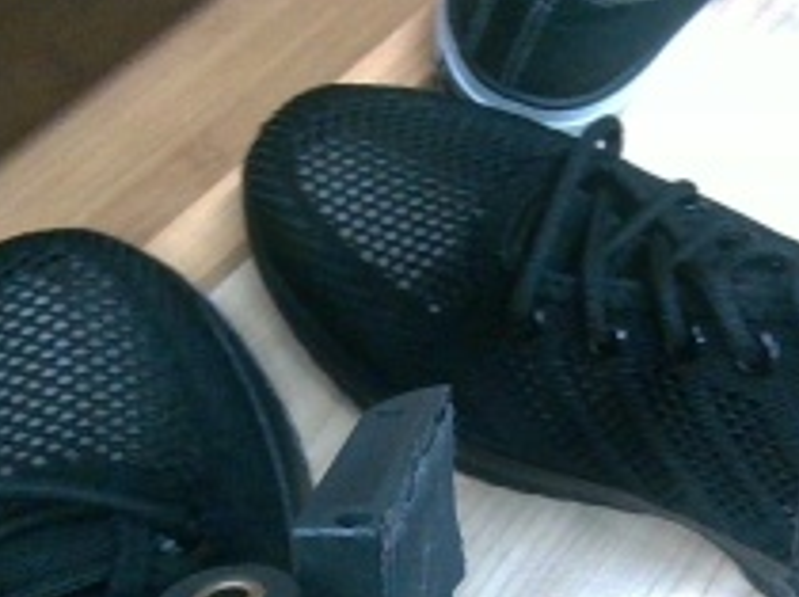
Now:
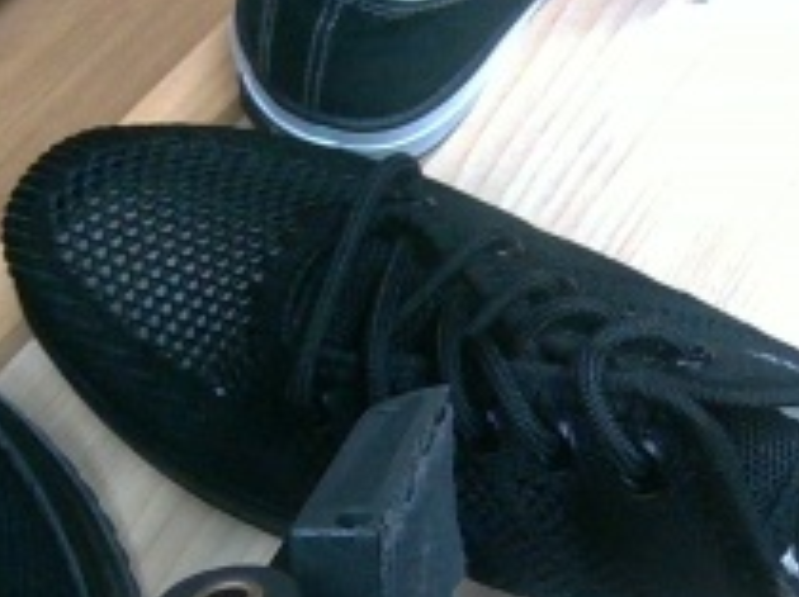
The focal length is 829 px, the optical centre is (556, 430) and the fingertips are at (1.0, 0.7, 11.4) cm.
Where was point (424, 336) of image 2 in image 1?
[637, 265]
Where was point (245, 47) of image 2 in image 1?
[453, 28]
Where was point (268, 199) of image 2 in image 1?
[486, 149]
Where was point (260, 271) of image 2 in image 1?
[481, 208]
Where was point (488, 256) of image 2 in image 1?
[679, 209]
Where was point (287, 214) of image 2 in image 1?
[502, 163]
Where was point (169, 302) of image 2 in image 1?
[394, 230]
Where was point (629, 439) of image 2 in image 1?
out of view
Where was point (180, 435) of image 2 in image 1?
[385, 348]
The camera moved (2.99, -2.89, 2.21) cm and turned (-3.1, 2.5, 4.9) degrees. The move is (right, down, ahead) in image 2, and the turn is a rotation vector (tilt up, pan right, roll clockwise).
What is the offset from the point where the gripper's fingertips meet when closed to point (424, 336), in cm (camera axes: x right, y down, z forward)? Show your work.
In image 1: (637, 265)
Lens distortion: small
With the camera's turn undone = (637, 265) rotated by (3.1, -2.5, -4.9) degrees = (585, 214)
Disparity in x = 585 - 424 = 161 px
Pixels from centre = 585 - 556 = 29 px
Depth = (focal length × move right - pixels from centre × move ahead) / disparity = (829 × 2.99 - 29 × 2.21) / 161 = (2478.71 - 64.09) / 161 = 2414.62 / 161 = 15.0 cm
Right of the camera = (x - centre x) × depth / focal length = (424 - 556) × 15.0 / 829 = -2.4 cm
Down from the camera = (y - centre y) × depth / focal length = (336 - 430) × 15.0 / 829 = -1.7 cm
From the fingertips = (right, down, depth) - fingertips = (-2.4, -1.7, 15.0) - (1.0, 0.7, 11.4) = (-3.4, -2.4, 3.6) cm
If I closed now, would that point be between the fingertips? no
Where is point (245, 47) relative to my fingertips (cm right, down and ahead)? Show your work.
In image 1: (453, 28)
Lens distortion: small
With the camera's turn undone = (453, 28) rotated by (3.1, -2.5, -4.9) degrees = (375, -20)
Disparity in x = 375 - 245 = 130 px
Pixels from centre = 375 - 556 = -181 px
Depth = (focal length × move right - pixels from centre × move ahead) / disparity = (829 × 2.99 - (-181) × 2.21) / 130 = (2478.71 - (-400.01)) / 130 = 2878.72 / 130 = 22.1 cm
Right of the camera ≈ -8.4 cm
Down from the camera ≈ -10.4 cm
From the fingertips = (right, down, depth) - fingertips = (-8.4, -10.4, 22.1) - (1.0, 0.7, 11.4) = (-9.4, -11.1, 10.7) cm
If I closed now, would that point be between the fingertips? no
